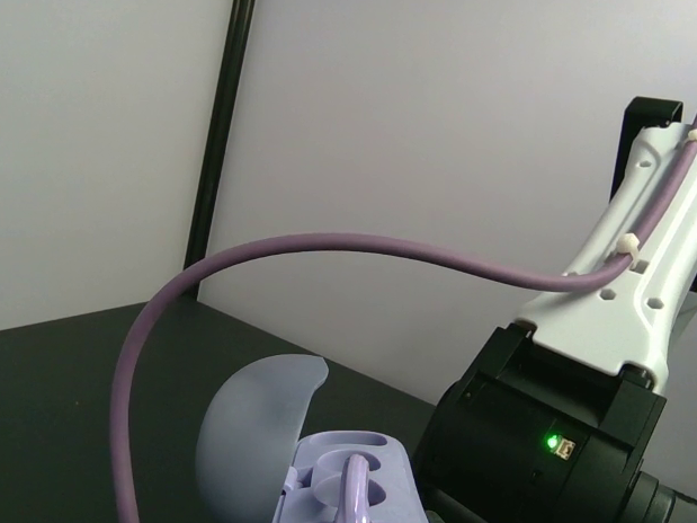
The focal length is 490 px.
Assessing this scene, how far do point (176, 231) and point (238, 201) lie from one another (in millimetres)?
138

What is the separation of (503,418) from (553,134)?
0.663 m

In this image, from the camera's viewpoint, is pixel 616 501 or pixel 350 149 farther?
pixel 350 149

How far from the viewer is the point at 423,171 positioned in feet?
2.716

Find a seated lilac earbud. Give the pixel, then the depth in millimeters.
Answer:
(355,499), 82 millimeters

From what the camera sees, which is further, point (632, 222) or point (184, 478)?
point (184, 478)

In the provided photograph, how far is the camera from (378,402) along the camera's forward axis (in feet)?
2.486

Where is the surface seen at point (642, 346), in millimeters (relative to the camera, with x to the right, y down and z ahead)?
(114, 33, 189)

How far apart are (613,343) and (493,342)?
4.6cm

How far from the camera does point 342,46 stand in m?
0.870

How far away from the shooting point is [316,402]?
711 mm

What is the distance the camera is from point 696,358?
68.7 cm

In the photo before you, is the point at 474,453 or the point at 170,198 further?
the point at 170,198

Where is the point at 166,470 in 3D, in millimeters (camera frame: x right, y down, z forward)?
(-188, 215, 498)

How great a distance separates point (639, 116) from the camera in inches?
11.44

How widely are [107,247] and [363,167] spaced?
0.467 metres

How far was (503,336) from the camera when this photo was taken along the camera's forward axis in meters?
0.205

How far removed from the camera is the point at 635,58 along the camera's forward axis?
68.9cm
